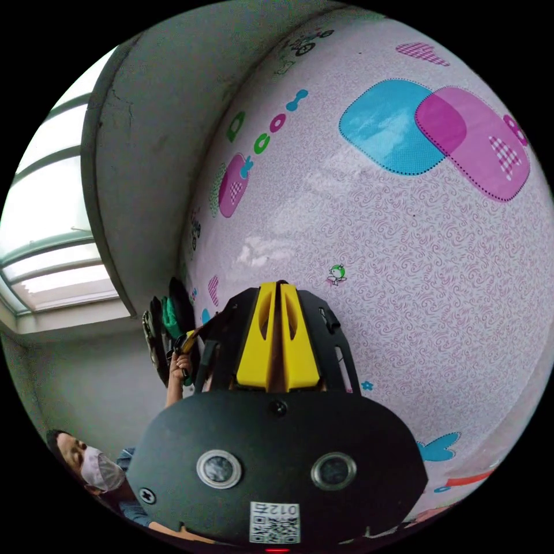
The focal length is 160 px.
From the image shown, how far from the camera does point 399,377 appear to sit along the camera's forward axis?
0.409ft

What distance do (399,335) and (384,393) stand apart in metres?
0.078

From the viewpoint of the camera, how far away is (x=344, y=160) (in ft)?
0.462

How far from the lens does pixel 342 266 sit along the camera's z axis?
0.168m

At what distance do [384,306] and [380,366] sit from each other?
6.9 cm

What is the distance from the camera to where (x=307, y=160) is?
0.574 ft

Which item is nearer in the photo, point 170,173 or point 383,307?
point 383,307

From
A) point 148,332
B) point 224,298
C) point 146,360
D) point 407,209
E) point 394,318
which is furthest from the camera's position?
point 146,360

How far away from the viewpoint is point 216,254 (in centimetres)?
41.5

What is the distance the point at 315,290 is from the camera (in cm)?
19.7

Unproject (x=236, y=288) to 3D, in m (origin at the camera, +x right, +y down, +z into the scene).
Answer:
(-0.093, 0.015, 0.351)

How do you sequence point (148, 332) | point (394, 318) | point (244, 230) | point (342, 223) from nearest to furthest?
point (394, 318), point (342, 223), point (244, 230), point (148, 332)

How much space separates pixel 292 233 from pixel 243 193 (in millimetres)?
160

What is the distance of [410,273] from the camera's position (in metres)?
0.117

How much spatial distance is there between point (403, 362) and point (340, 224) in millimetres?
161

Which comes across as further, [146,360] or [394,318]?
[146,360]

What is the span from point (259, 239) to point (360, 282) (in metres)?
0.177

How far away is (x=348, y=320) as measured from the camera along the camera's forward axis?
16.9 cm

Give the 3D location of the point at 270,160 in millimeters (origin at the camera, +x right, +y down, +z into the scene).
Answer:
(-12, -200, 223)

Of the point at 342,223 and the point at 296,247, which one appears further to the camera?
the point at 296,247

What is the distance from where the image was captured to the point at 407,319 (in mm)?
122

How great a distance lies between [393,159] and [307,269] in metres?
0.160

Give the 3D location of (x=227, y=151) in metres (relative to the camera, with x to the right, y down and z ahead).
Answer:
(-0.135, -0.345, 0.333)
